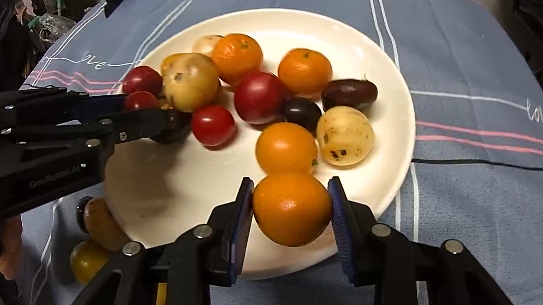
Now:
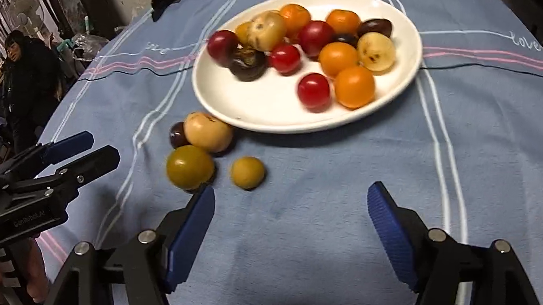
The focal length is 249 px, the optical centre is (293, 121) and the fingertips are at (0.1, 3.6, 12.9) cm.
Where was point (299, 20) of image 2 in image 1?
[242, 62]
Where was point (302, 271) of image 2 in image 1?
out of view
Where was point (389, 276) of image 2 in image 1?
out of view
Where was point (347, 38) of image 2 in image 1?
[304, 109]
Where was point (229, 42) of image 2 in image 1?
[147, 85]
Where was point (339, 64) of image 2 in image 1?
[281, 162]
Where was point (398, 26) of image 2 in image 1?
[386, 87]
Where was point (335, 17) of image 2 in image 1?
[294, 65]
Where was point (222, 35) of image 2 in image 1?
[141, 74]
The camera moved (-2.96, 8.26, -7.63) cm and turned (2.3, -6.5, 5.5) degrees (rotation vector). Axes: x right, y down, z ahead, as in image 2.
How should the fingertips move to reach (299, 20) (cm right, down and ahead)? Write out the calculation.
Same point in image 1: (242, 62)
Lens distortion: too large to triangulate
Estimated depth ~ 27.7 cm
Right of the camera ~ 0.7 cm
Down from the camera ~ -12.0 cm
From the fingertips = (right, down, depth) - fingertips = (0.7, -12.0, 27.7) - (0.1, 3.6, 12.9) = (0.6, -15.6, 14.8) cm
Would the fingertips close on that exact spot? no
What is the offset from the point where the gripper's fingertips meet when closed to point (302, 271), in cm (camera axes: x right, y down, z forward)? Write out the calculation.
Same point in image 1: out of view, so can't triangulate
Estimated depth ~ 14.5 cm
Right of the camera ~ 0.6 cm
Down from the camera ~ 10.1 cm
From the fingertips = (right, down, depth) - fingertips = (0.6, 10.1, 14.5) - (0.1, 3.6, 12.9) = (0.5, 6.5, 1.6) cm
Would the fingertips close on that exact spot? no
